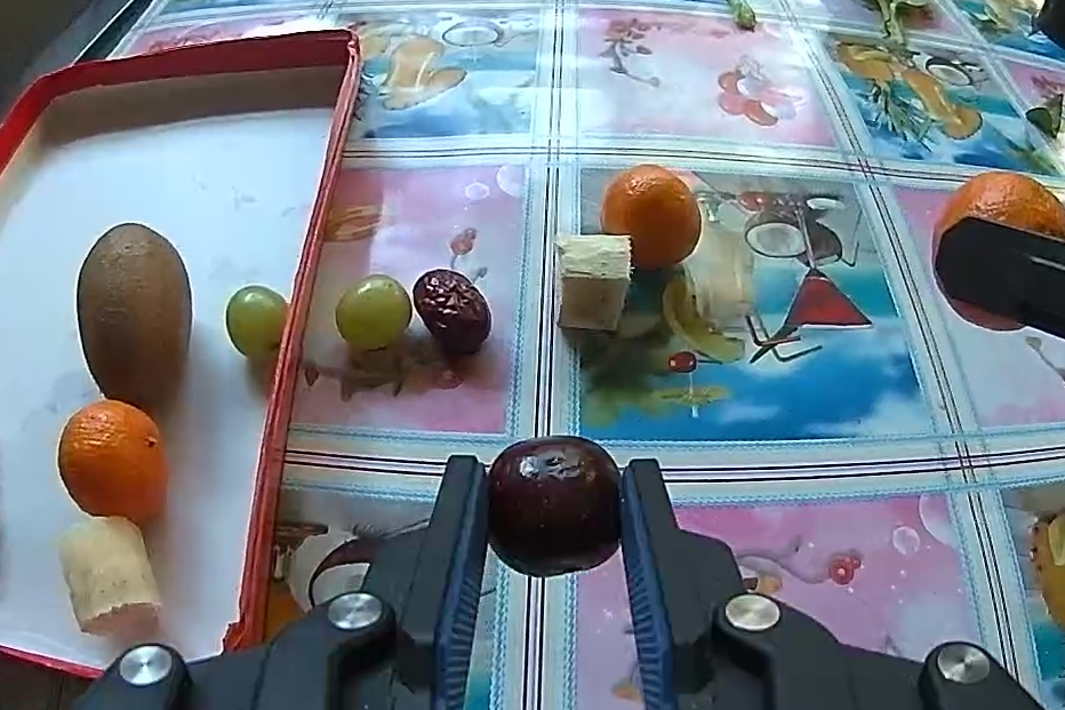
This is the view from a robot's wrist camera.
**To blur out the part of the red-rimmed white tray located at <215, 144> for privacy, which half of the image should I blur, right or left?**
left

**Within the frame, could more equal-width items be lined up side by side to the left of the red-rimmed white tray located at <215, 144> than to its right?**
no

